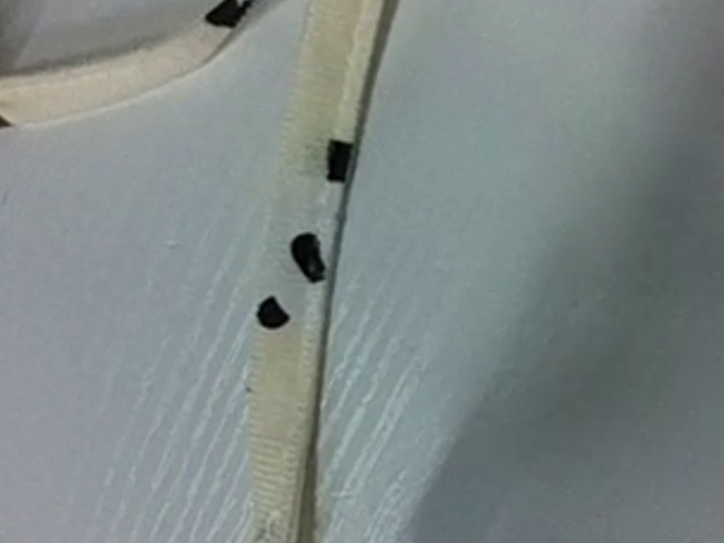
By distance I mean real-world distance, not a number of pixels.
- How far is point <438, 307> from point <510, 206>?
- 18 mm.
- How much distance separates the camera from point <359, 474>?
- 126 mm.
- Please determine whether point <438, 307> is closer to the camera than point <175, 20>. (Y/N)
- Y.
